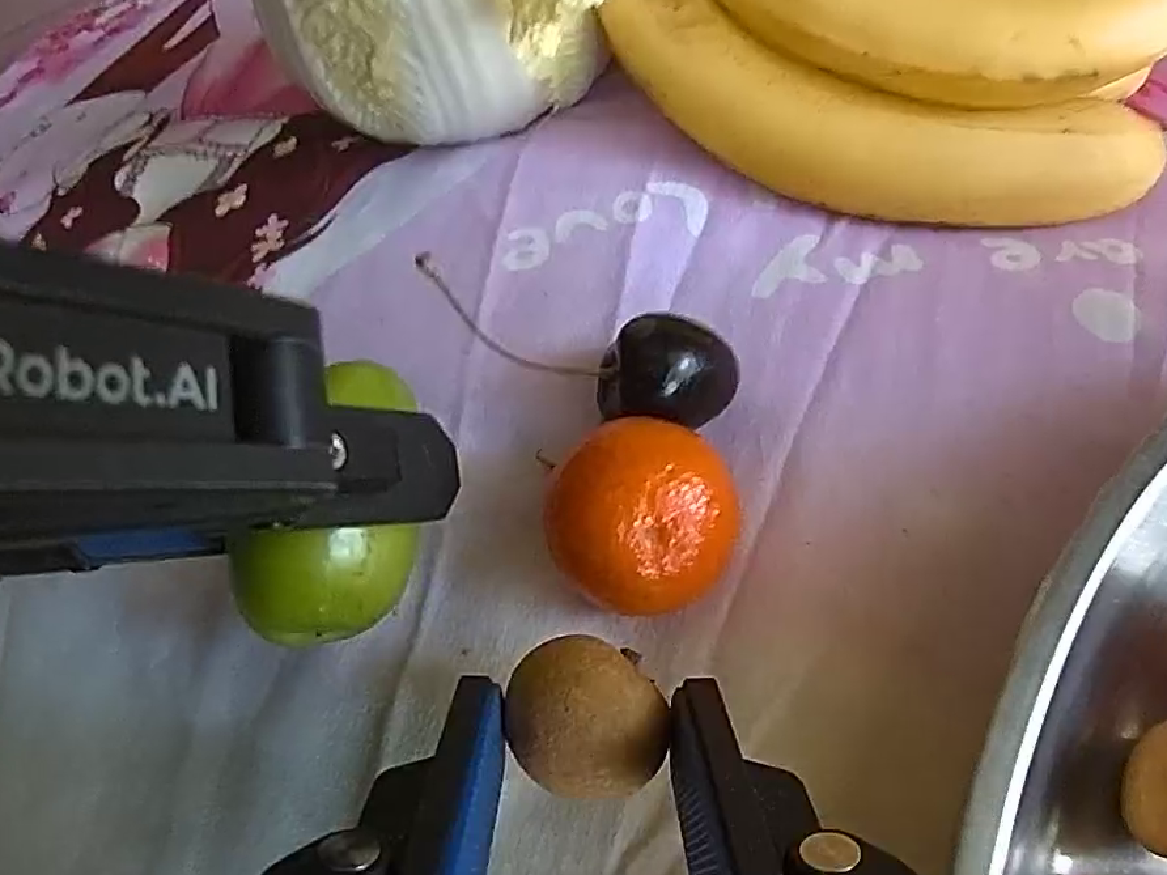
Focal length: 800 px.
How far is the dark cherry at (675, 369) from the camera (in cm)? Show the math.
True size ≈ 2.9 cm
Edges: (602, 363), (740, 376)
Size in pixels = sqrt((740 - 602)^2 + (376 - 363)^2) = 139 px
Depth = focal length * true size / size in pixels = 800 * 2.9 / 139 = 16.7 cm
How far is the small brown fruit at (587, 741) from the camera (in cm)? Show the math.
True size ≈ 2.5 cm
Edges: (587, 636), (587, 799)
Size in pixels = 799 - 636 = 163 px
Depth = focal length * true size / size in pixels = 800 * 2.5 / 163 = 12.3 cm
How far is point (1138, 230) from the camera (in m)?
0.178
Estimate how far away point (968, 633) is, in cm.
14.2
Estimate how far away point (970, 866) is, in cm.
9.8
